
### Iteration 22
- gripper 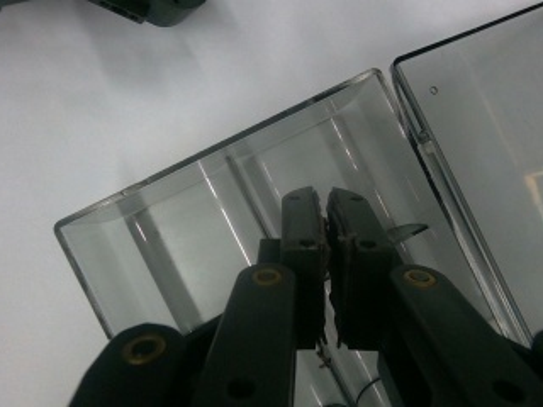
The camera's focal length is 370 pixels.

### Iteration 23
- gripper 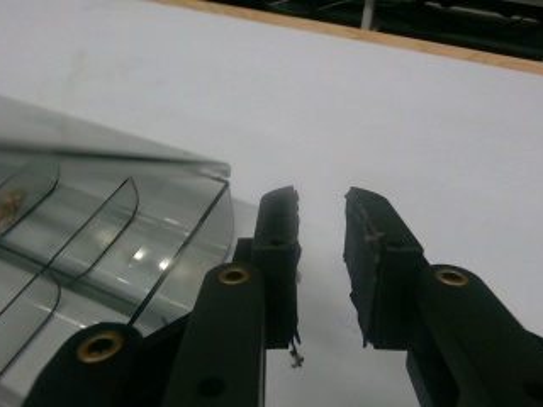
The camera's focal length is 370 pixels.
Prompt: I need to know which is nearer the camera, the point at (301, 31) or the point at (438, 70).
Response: point at (438, 70)

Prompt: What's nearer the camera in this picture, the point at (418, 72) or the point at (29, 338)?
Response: point at (29, 338)

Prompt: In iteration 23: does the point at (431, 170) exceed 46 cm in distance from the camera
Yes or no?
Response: no

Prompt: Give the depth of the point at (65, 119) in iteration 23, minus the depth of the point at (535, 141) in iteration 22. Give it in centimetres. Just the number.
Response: 10.6

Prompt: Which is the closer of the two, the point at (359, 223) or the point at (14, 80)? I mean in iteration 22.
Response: point at (359, 223)

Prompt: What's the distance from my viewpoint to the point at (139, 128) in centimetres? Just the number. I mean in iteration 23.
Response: 26.7

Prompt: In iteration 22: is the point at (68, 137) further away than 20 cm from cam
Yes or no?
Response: no

